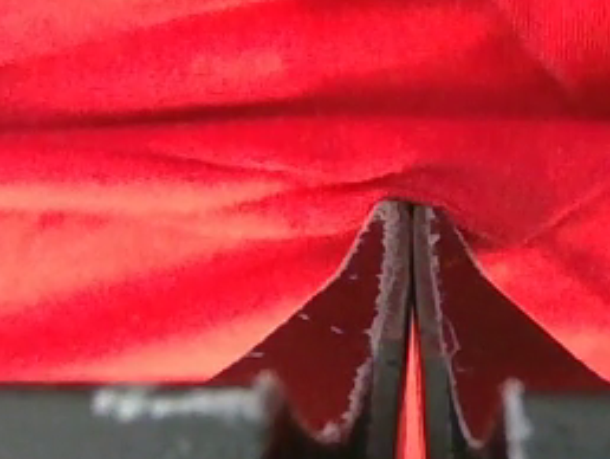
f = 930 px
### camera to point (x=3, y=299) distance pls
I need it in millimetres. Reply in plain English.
Around 213mm.

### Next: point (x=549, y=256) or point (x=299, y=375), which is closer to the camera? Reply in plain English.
That's point (x=299, y=375).

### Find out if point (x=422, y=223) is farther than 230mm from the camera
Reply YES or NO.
NO

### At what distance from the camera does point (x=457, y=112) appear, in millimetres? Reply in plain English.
The camera is 144mm from point (x=457, y=112).

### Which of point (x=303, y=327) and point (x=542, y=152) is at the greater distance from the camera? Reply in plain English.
It would be point (x=542, y=152).

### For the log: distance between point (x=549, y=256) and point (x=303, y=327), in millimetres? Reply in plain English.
approx 62mm

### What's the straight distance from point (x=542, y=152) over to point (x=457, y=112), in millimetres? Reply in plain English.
Estimated: 15mm.

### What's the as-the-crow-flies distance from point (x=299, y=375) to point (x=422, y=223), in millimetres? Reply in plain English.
Approximately 59mm.

